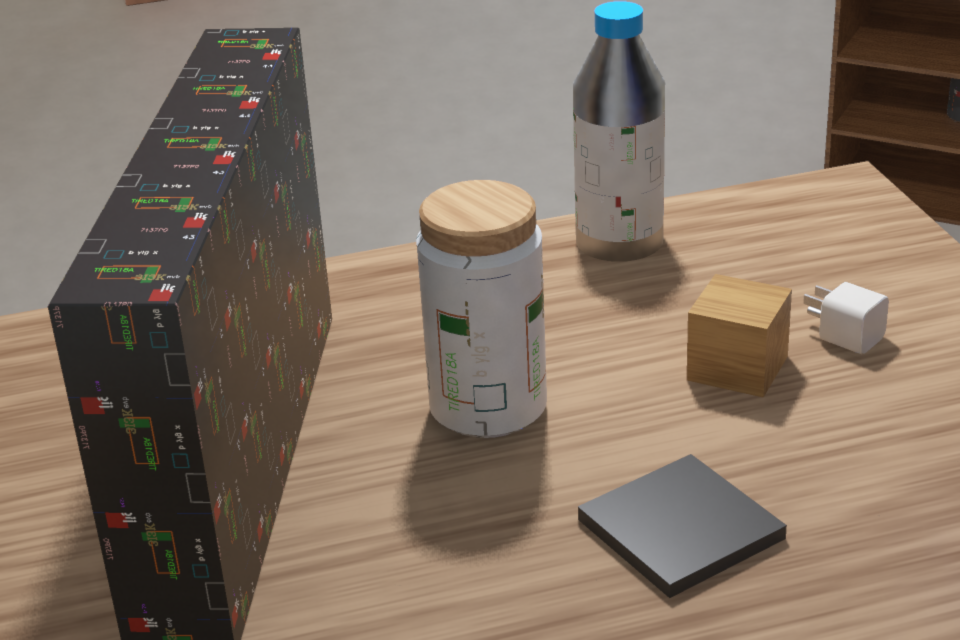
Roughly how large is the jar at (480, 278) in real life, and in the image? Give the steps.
Actual span ≈ 14.3 cm
Endpoints: (476, 180), (488, 437)
Span in the image = sqrt((488 - 476)^2 + (437 - 180)^2) = 257 px
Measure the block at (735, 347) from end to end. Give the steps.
Actual span ≈ 6.5 cm
Endpoints: (727, 389), (748, 280)
Span in the image = sqrt((748 - 727)^2 + (389 - 280)^2) = 111 px
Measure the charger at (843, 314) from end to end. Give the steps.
Actual span ≈ 5.1 cm
Endpoints: (803, 300), (885, 329)
Span in the image = sqrt((885 - 803)^2 + (329 - 300)^2) = 87 px
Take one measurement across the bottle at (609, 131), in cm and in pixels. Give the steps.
Actual span ≈ 5.7 cm
Endpoints: (574, 131), (664, 131)
Span in the image = 664 - 574 = 90 px
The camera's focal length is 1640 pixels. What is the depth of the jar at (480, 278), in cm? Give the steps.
Depth = focal length * actual span / span in the image = 1640 * 14.3 / 257 = 91.3 cm
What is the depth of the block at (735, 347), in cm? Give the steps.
Depth = focal length * actual span / span in the image = 1640 * 6.5 / 111 = 96.0 cm
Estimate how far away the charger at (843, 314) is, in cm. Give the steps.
Depth = focal length * actual span / span in the image = 1640 * 5.1 / 87 = 96.1 cm
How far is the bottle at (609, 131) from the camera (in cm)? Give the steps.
Depth = focal length * actual span / span in the image = 1640 * 5.7 / 90 = 103.9 cm
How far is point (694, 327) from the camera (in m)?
0.94
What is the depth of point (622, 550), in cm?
82.5
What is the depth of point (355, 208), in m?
3.04
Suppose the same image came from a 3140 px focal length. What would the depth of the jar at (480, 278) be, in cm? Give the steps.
Depth = focal length * actual span / span in the image = 3140 * 14.3 / 257 = 174.7 cm
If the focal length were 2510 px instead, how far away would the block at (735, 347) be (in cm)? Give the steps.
Depth = focal length * actual span / span in the image = 2510 * 6.5 / 111 = 147.0 cm
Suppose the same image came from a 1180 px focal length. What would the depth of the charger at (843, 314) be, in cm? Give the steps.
Depth = focal length * actual span / span in the image = 1180 * 5.1 / 87 = 69.2 cm
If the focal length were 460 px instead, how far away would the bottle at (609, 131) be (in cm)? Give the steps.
Depth = focal length * actual span / span in the image = 460 * 5.7 / 90 = 29.1 cm
